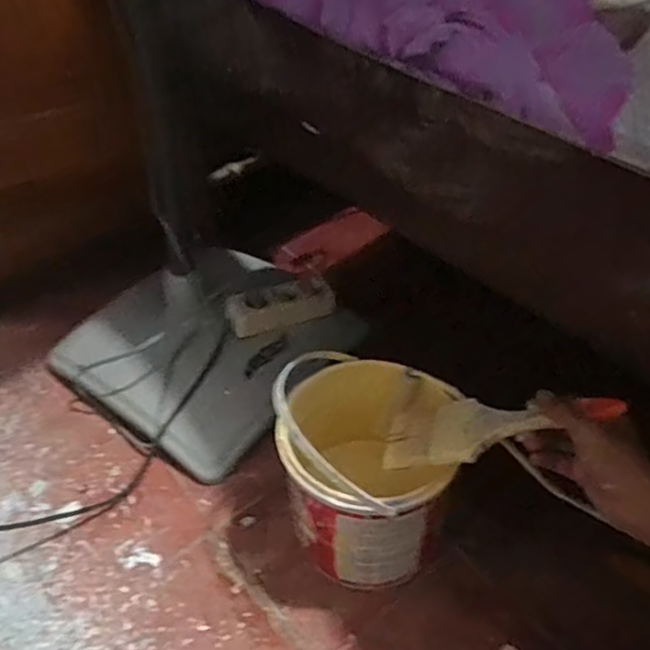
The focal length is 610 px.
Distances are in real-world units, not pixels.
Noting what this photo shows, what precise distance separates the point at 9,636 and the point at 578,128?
70.8 centimetres

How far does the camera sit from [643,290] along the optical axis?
0.443 meters

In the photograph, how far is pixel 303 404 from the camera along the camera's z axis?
671mm

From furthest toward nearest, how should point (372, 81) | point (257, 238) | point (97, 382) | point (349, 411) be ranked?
1. point (257, 238)
2. point (97, 382)
3. point (349, 411)
4. point (372, 81)

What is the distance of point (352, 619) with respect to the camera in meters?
0.648

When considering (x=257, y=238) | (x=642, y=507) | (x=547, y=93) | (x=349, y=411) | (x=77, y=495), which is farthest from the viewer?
(x=257, y=238)

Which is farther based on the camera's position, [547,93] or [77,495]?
[77,495]

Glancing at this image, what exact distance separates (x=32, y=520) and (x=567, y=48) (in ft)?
2.386

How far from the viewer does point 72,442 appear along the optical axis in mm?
804

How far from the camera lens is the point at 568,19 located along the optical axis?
35.1 cm

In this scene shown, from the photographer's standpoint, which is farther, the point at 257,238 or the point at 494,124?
the point at 257,238

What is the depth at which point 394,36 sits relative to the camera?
1.520 ft

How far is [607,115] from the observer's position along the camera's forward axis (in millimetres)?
367

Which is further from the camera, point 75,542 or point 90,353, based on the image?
point 90,353

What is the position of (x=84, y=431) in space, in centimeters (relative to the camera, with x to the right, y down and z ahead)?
(-32.2, 14.2, 81.5)

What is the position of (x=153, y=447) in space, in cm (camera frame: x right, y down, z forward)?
(-22.3, 15.9, 79.0)

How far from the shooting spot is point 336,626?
0.641 metres

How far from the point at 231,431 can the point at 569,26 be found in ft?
1.970

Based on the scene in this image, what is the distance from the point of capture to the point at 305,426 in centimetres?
67.5

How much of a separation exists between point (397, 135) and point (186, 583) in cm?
52.3

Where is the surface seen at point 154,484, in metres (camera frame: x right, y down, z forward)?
(-0.213, 0.199, 0.760)

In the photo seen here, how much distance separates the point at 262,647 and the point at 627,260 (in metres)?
0.508

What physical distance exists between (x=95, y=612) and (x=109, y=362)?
0.330 m
